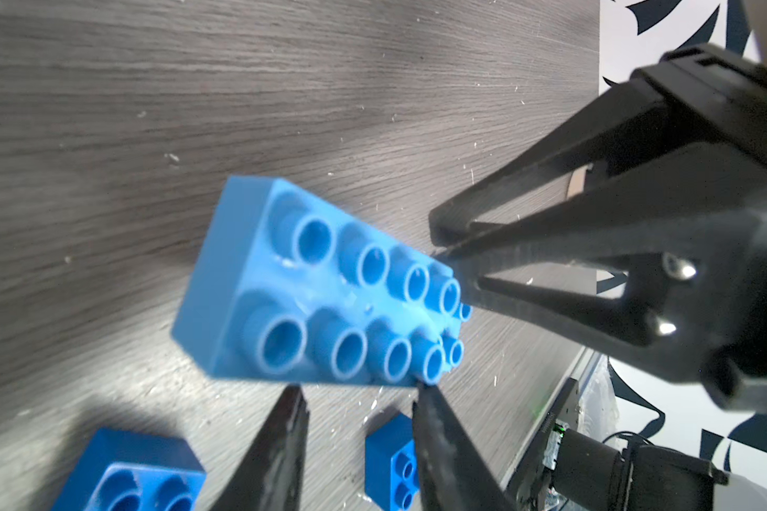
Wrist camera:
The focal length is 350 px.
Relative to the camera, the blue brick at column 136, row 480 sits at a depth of 99 millimetres.
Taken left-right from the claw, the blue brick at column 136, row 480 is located 61 millimetres to the left.
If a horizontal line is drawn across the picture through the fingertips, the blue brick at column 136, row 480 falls below it.
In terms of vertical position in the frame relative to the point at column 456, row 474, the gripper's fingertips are further up.
